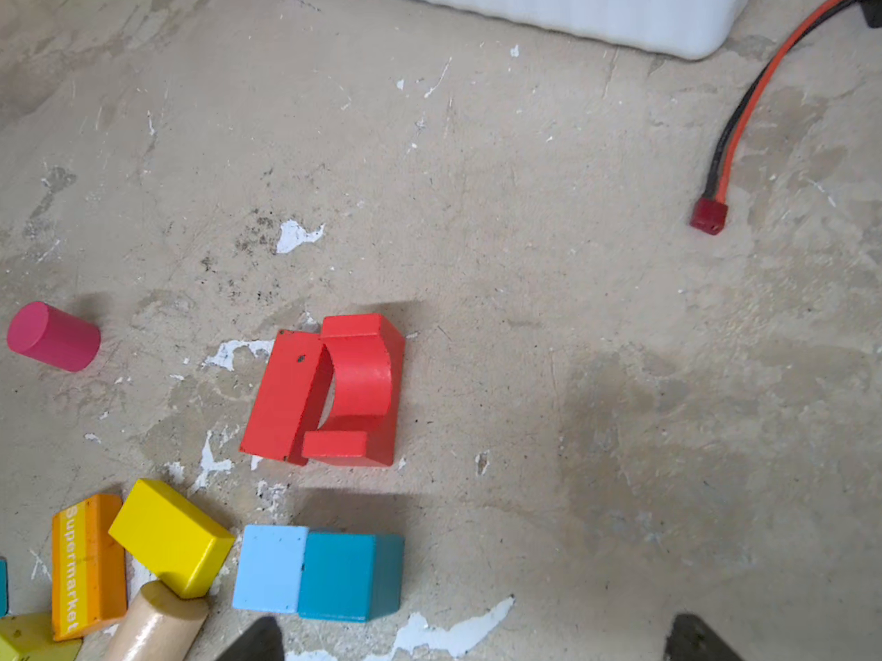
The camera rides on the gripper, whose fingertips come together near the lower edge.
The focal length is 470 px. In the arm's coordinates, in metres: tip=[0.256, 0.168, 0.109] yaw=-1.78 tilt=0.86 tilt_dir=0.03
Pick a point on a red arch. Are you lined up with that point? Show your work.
Red arch: at (362, 389)
Going straight down, the gripper lands at: (536, 604)
Offset right in the image ≈ -0.075 m
Offset up in the image ≈ 0.086 m
Image right, in the arm's axes = (cos(yaw), sin(yaw)) = (cos(-1.78), sin(-1.78)) = (-0.208, -0.978)
Image up, in the arm's axes = (-sin(yaw), cos(yaw)) = (0.978, -0.208)
Move = offset right * image right + offset up * image up = -0.075 * (-0.208, -0.978) + 0.086 * (0.978, -0.208) = (0.100, 0.055) m
Goal = tip + move = (0.256, 0.168) + (0.100, 0.055) = (0.356, 0.223) m
Length of the move = sqrt(0.100^2 + 0.055^2) = 0.114 m
Lined up (within 0.02 m)? 0.114 >= 0.02, so no
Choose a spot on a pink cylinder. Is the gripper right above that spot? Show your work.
Pink cylinder: at (52, 337)
Going straight down, the gripper lands at: (536, 604)
Offset right in the image ≈ -0.260 m
Offset up in the image ≈ 0.128 m
Image right, in the arm's axes = (cos(yaw), sin(yaw)) = (cos(-1.78), sin(-1.78)) = (-0.208, -0.978)
Image up, in the arm's axes = (-sin(yaw), cos(yaw)) = (0.978, -0.208)
Move = offset right * image right + offset up * image up = -0.260 * (-0.208, -0.978) + 0.128 * (0.978, -0.208) = (0.179, 0.228) m
Goal = tip + move = (0.256, 0.168) + (0.179, 0.228) = (0.435, 0.396) m
Length of the move = sqrt(0.179^2 + 0.228^2) = 0.290 m
Lined up (within 0.02 m)? 0.290 >= 0.02, so no
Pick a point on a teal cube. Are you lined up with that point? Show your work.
Teal cube: at (349, 576)
Going straight down, the gripper lands at: (536, 604)
Offset right in the image ≈ -0.066 m
Offset up in the image ≈ 0.011 m
Image right, in the arm's axes = (cos(yaw), sin(yaw)) = (cos(-1.78), sin(-1.78)) = (-0.208, -0.978)
Image up, in the arm's axes = (-sin(yaw), cos(yaw)) = (0.978, -0.208)
Move = offset right * image right + offset up * image up = -0.066 * (-0.208, -0.978) + 0.011 * (0.978, -0.208) = (0.024, 0.062) m
Goal = tip + move = (0.256, 0.168) + (0.024, 0.062) = (0.280, 0.230) m
Length of the move = sqrt(0.024^2 + 0.062^2) = 0.066 m
Lined up (within 0.02 m)? 0.066 >= 0.02, so no
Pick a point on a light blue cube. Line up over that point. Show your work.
Light blue cube: at (269, 569)
Going straight down, the gripper lands at: (536, 604)
Offset right in the image ≈ -0.102 m
Offset up in the image ≈ 0.013 m
Image right, in the arm's axes = (cos(yaw), sin(yaw)) = (cos(-1.78), sin(-1.78)) = (-0.208, -0.978)
Image up, in the arm's axes = (-sin(yaw), cos(yaw)) = (0.978, -0.208)
Move = offset right * image right + offset up * image up = -0.102 * (-0.208, -0.978) + 0.013 * (0.978, -0.208) = (0.034, 0.097) m
Goal = tip + move = (0.256, 0.168) + (0.034, 0.097) = (0.290, 0.265) m
Length of the move = sqrt(0.034^2 + 0.097^2) = 0.103 m
Lined up already (within 0.02 m)? 0.103 >= 0.02, so no
